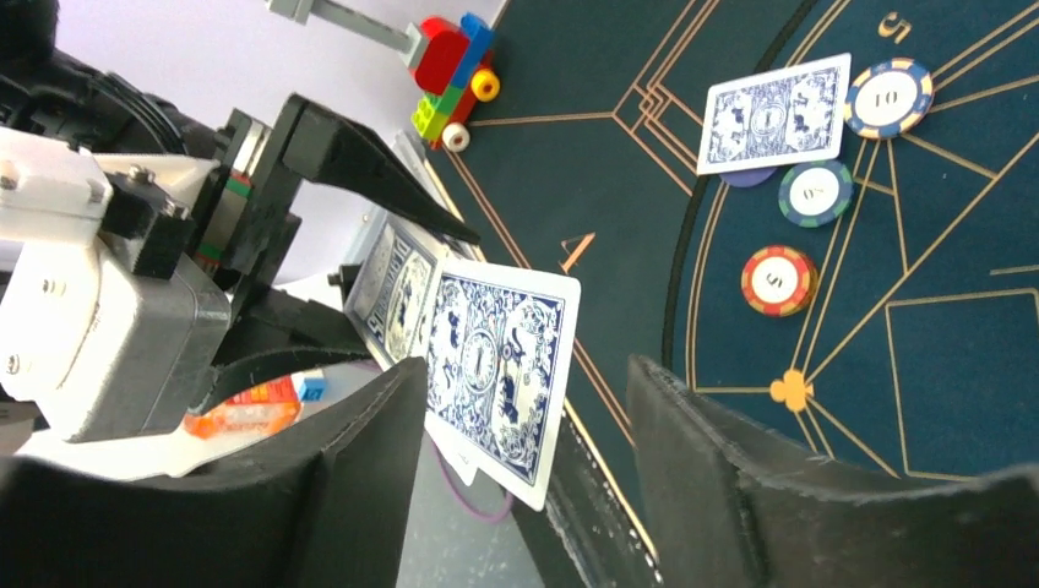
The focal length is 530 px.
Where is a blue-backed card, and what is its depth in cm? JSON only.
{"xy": [395, 287], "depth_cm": 23.4}
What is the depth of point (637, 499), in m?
0.395
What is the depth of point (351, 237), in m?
0.747
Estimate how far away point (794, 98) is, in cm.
32.2
